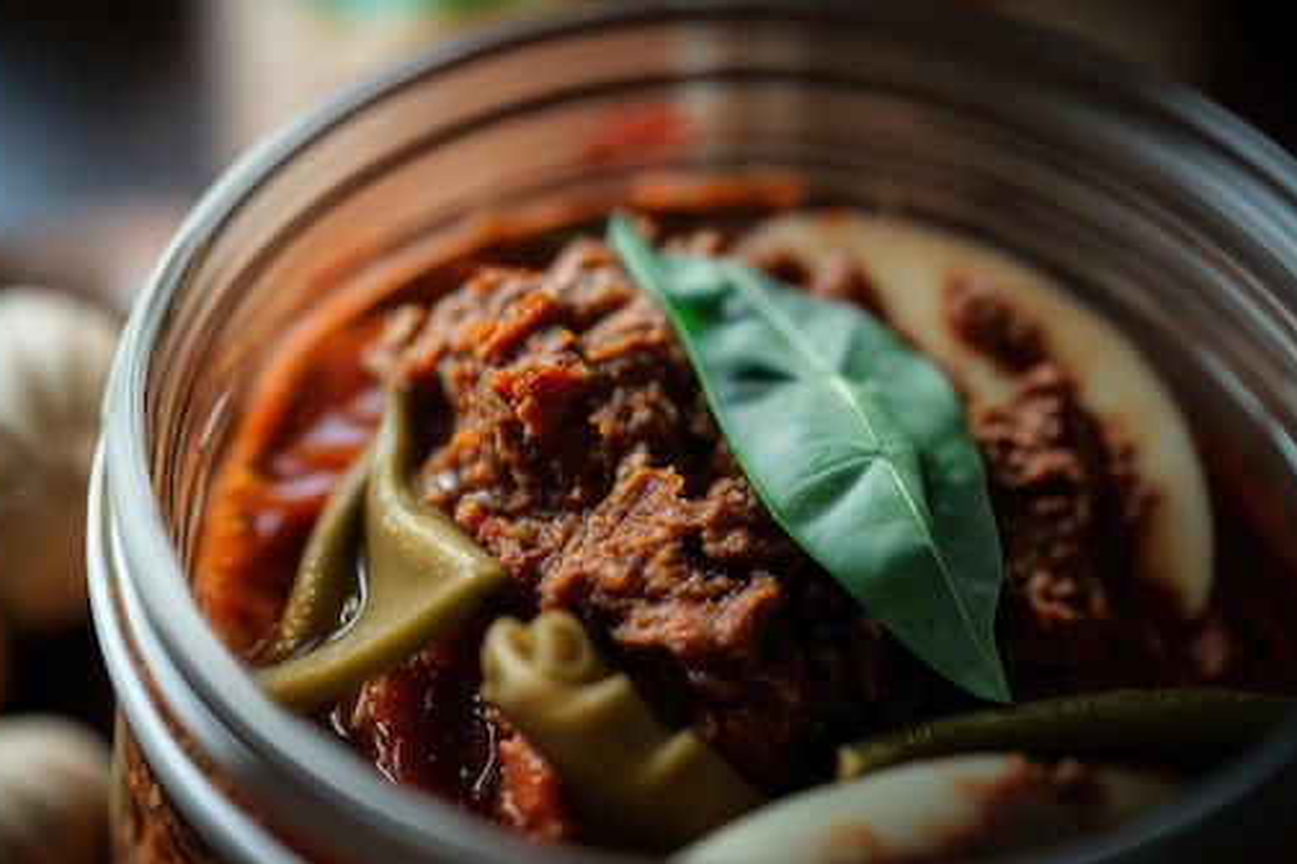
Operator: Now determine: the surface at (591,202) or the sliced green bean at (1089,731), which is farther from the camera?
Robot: The surface at (591,202).
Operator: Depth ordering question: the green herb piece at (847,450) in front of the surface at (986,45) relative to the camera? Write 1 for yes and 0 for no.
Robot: 1
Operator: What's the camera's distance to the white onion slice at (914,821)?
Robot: 18.0 centimetres.
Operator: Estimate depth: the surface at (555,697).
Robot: 18.8 centimetres.
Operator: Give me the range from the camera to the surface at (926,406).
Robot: 21.3 centimetres.
